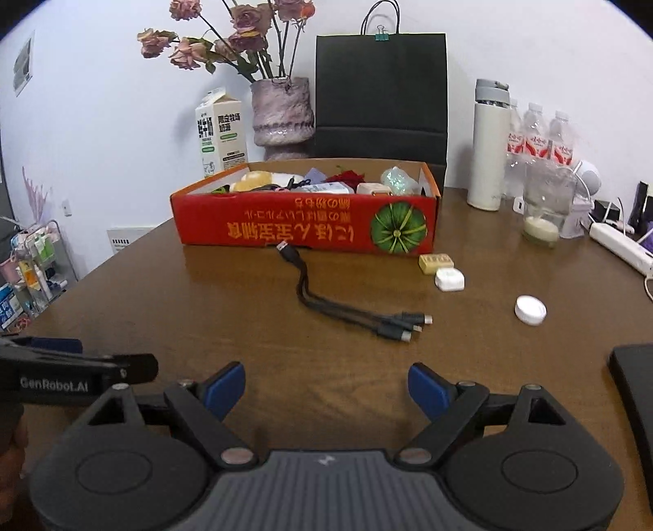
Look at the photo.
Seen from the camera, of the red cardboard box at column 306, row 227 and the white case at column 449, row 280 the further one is the red cardboard box.
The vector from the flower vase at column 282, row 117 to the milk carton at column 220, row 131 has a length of 12 centimeters.
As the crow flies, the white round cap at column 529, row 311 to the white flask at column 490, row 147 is 34 centimeters.
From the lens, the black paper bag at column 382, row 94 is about 46 centimeters away.
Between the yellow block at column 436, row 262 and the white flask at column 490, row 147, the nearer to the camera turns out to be the yellow block.
